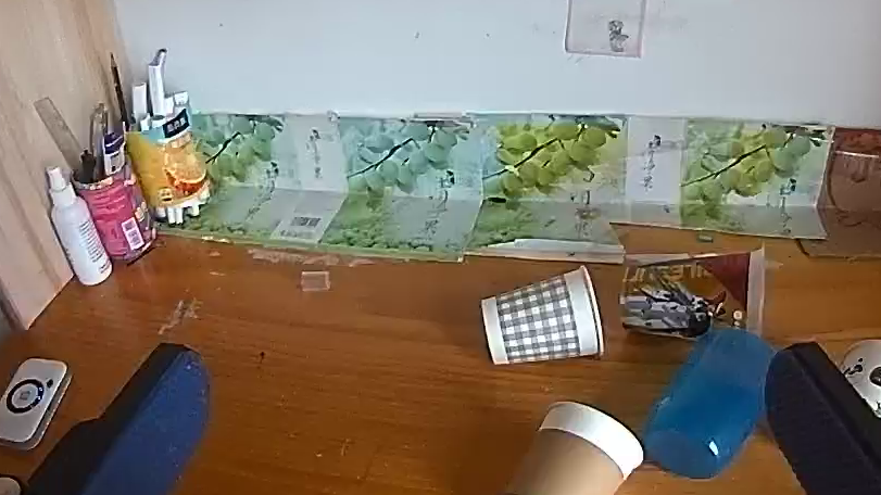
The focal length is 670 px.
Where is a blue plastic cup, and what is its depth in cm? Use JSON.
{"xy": [708, 404], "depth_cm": 39.4}
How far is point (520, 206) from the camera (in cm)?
70.1
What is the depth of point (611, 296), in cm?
57.2
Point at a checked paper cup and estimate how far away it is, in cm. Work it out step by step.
Position in the image: (542, 317)
Endpoints: (485, 330), (598, 310)
Span in the image = √((598 - 485)² + (330 - 310)²) = 115 px
Real span ≈ 8.5 cm
Depth = focal length · real span / span in the image = 670 · 8.5 / 115 = 49.5 cm
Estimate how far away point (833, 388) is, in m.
0.088
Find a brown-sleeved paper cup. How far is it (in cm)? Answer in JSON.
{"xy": [567, 477], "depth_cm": 35.5}
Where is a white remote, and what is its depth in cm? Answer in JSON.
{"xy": [29, 401], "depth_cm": 44.9}
